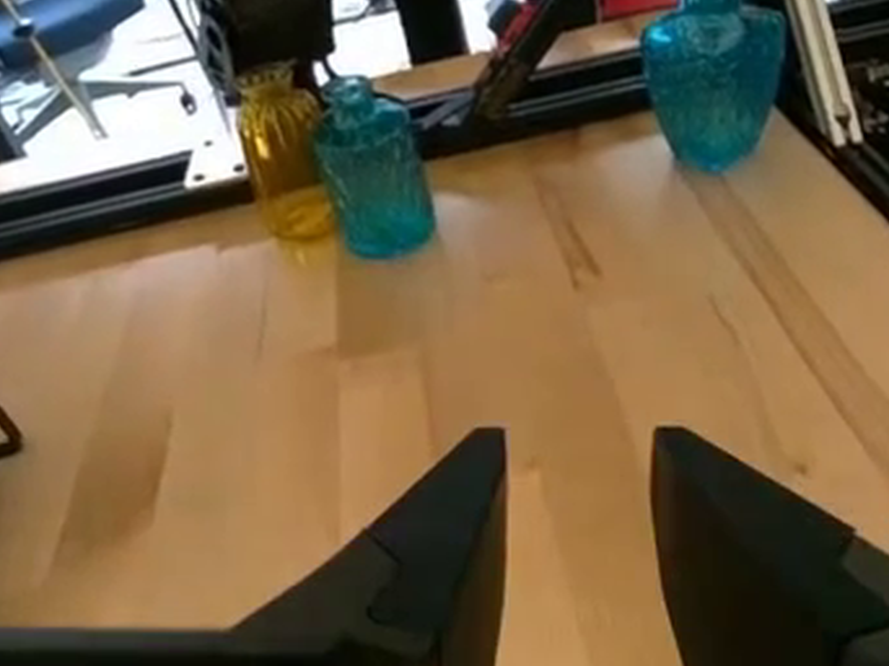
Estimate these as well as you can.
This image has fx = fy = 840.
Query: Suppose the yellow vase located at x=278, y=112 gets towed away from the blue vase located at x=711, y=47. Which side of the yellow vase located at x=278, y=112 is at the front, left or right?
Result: left
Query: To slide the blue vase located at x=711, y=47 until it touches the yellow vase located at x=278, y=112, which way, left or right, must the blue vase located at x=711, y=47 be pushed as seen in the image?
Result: left
